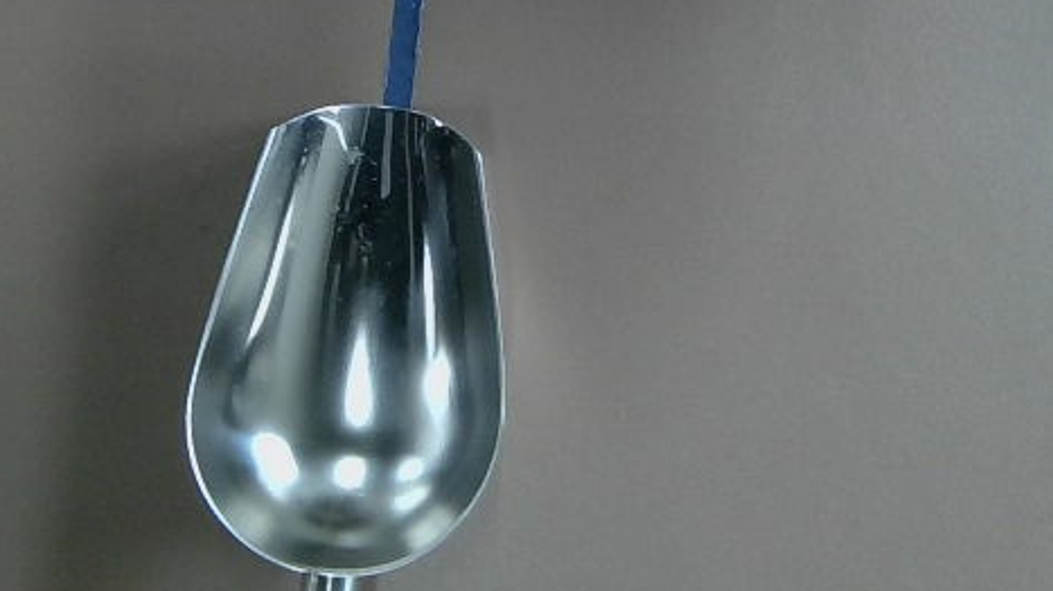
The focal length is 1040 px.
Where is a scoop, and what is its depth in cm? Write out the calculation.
Location: (346, 391)
Edge pixels: (188, 409), (501, 409)
Size in the image = 501 - 188 = 313 px
True size ≈ 9.8 cm
Distance from the camera = focal length · true size / size in the image = 1040 · 9.8 / 313 = 32.6 cm
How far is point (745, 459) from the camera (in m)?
0.362
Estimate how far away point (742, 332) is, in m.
0.362
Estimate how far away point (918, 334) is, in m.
0.362
